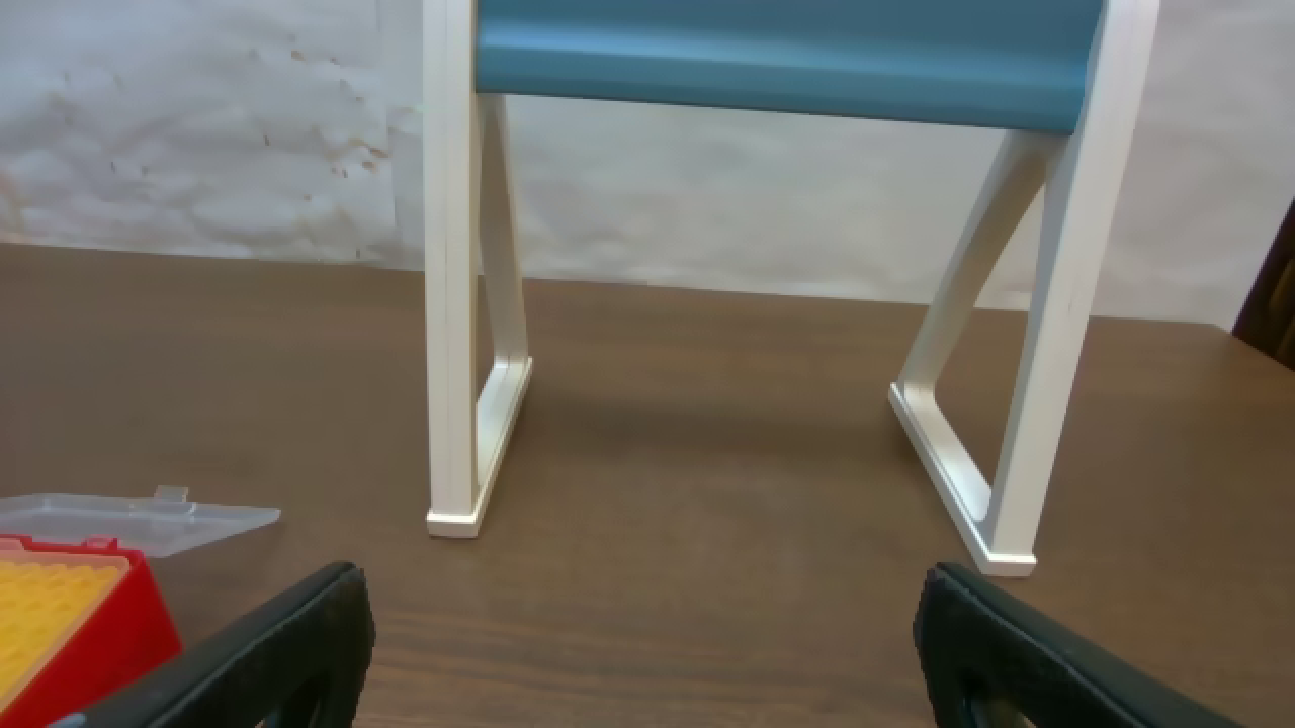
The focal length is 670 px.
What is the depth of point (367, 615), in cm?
9.5
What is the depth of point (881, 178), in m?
0.580
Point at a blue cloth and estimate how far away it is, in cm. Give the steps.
Location: (941, 61)
Endpoints: (478, 66), (1085, 66)
Size in pixels = 1085 − 478 = 607 px
Actual size ≈ 25.3 cm
Depth = focal length × actual size / size in pixels = 670 × 25.3 / 607 = 27.9 cm
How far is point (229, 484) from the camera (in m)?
0.362
